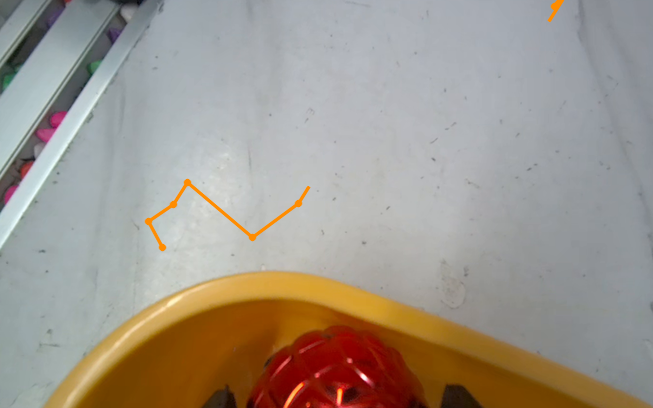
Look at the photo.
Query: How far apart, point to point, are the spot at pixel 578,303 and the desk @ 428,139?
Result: Approximately 9.6 centimeters
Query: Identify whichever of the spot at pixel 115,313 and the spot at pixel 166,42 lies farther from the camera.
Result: The spot at pixel 166,42
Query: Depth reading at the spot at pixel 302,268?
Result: Approximately 13.6 centimeters
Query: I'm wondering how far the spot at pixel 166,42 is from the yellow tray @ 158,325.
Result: Approximately 14.0 centimeters
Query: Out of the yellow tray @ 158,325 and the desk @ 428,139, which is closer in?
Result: The yellow tray
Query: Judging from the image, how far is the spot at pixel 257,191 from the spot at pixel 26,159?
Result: Approximately 10.3 centimeters
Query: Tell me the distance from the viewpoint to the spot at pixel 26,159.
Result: Approximately 14.7 centimeters
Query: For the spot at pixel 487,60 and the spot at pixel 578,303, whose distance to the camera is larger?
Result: The spot at pixel 487,60
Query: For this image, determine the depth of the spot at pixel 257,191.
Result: Approximately 14.4 centimeters
